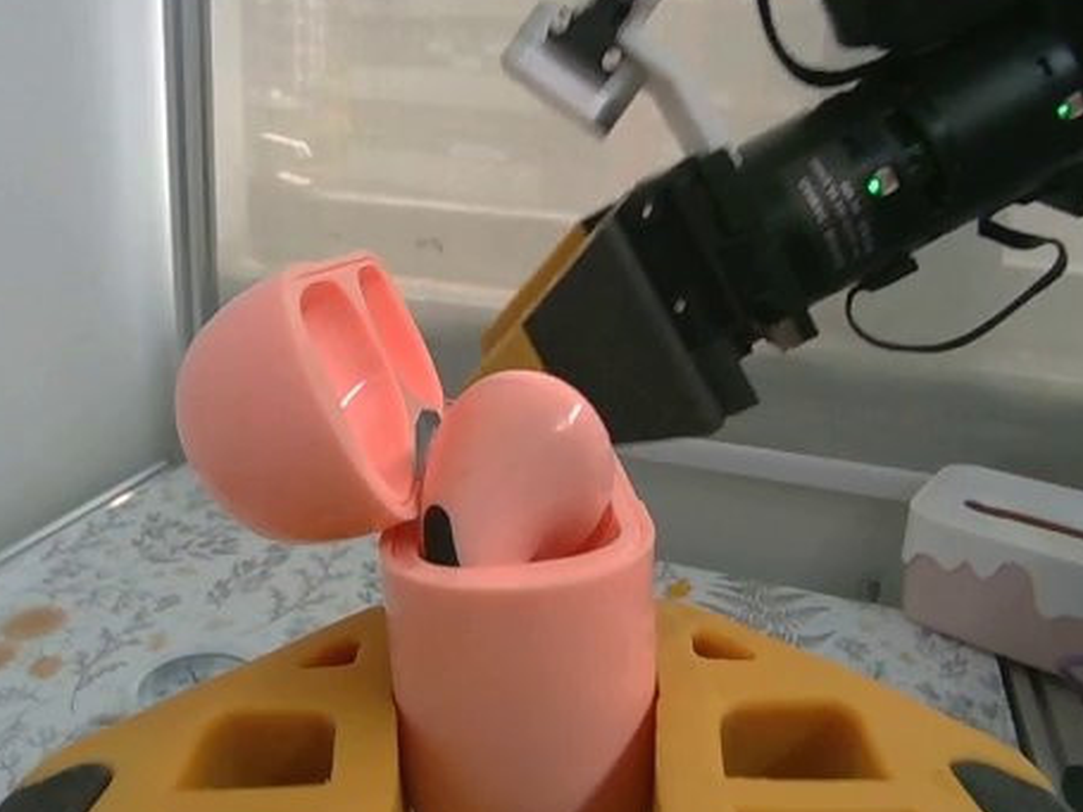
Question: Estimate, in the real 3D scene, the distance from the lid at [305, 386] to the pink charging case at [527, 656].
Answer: Around 2.3 cm.

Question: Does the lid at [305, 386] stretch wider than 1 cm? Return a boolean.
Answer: True

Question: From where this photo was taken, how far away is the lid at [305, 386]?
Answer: The lid at [305, 386] sits about 6.3 cm away.

